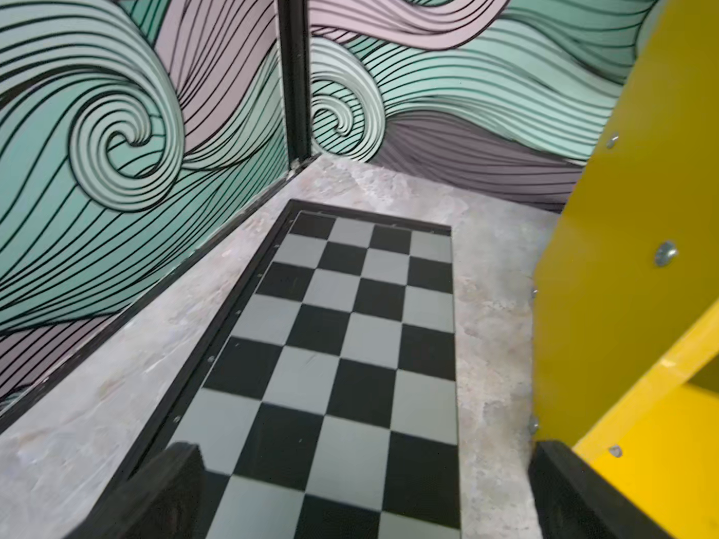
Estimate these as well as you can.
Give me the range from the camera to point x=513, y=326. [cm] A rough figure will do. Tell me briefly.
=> The distance between the lens and point x=513, y=326 is 29 cm.
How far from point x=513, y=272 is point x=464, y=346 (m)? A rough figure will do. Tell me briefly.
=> From point x=464, y=346 to point x=513, y=272 it is 0.11 m.
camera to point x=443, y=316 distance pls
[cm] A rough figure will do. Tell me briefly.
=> The camera sees point x=443, y=316 at a depth of 24 cm.
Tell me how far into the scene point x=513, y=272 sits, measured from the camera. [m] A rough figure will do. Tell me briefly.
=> Point x=513, y=272 sits 0.34 m from the camera.
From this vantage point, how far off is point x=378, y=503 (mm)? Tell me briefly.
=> The camera sees point x=378, y=503 at a depth of 163 mm.
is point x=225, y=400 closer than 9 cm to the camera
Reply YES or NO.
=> NO.
